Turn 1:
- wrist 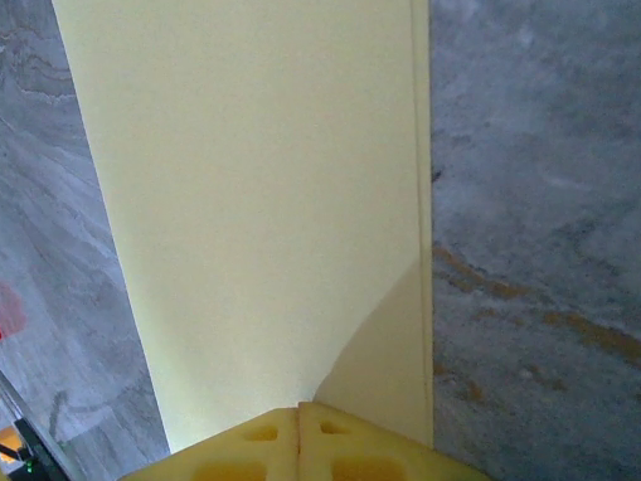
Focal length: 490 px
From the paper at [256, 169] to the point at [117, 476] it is 0.23 meters.
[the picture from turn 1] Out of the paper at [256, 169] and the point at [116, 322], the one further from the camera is the point at [116, 322].
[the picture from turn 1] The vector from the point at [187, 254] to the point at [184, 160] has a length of 0.02 meters.
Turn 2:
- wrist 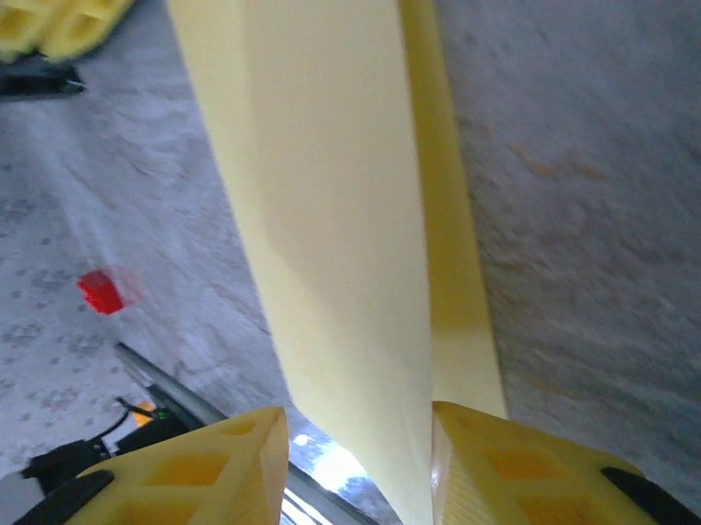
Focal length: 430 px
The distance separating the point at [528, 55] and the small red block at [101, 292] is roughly 0.46 meters.
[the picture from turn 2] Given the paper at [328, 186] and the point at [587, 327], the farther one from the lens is the paper at [328, 186].
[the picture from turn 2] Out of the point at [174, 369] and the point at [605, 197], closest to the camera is the point at [605, 197].
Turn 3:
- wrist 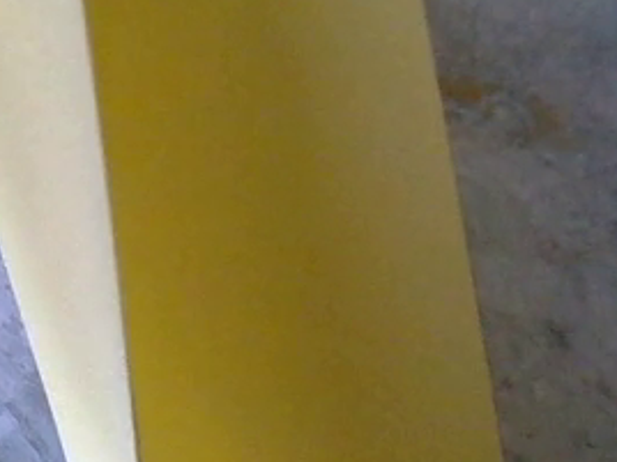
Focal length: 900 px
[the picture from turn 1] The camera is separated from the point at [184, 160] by 0.10 meters.
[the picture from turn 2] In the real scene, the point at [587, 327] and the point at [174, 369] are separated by 0.39 meters, point to point.
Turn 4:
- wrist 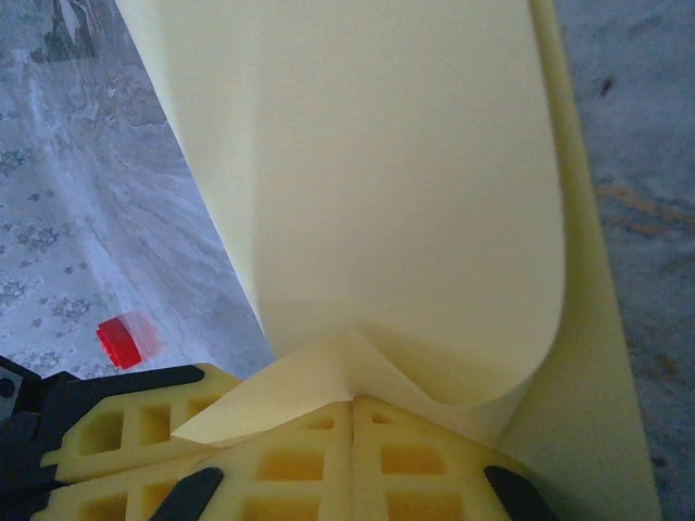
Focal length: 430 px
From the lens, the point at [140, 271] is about 0.25 meters away.
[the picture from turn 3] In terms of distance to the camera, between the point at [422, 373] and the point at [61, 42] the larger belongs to the point at [61, 42].
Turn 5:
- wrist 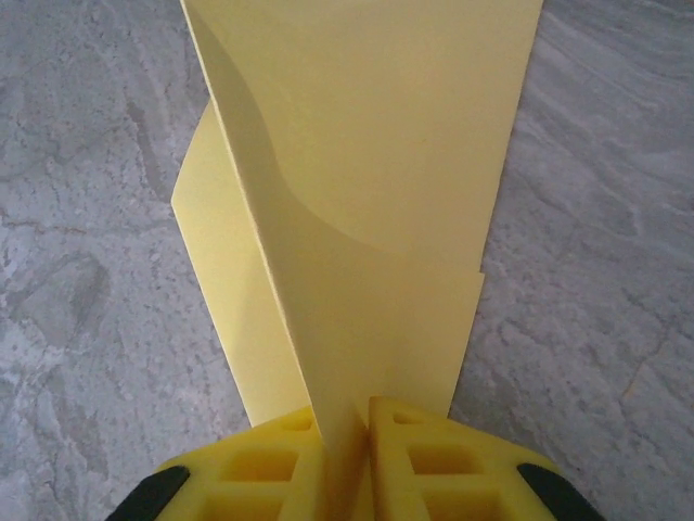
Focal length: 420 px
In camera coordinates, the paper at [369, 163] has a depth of 0.11 meters.
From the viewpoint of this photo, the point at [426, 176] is 0.11 meters away.
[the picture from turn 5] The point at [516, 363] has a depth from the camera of 0.09 meters.
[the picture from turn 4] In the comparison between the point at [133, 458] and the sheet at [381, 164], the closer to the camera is the sheet at [381, 164].
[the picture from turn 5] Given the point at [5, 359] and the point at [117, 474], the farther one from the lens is the point at [5, 359].
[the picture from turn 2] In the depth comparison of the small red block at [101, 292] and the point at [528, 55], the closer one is the point at [528, 55].
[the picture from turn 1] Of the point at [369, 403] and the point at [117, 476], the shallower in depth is the point at [369, 403].
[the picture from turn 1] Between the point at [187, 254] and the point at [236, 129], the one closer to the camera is the point at [236, 129].
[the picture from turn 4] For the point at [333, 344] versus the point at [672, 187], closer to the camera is the point at [672, 187].
